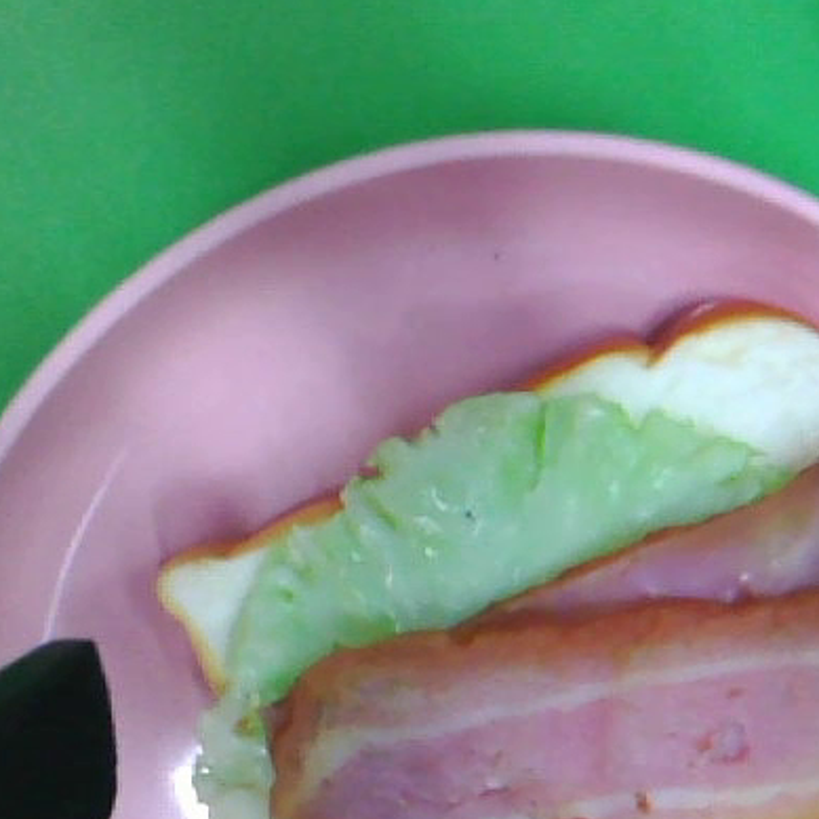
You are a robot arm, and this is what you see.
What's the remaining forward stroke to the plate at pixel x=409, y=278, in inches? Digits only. 3.2
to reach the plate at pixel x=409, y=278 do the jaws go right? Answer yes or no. no
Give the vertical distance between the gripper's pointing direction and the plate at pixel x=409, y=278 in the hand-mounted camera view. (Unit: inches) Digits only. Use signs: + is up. 1.3
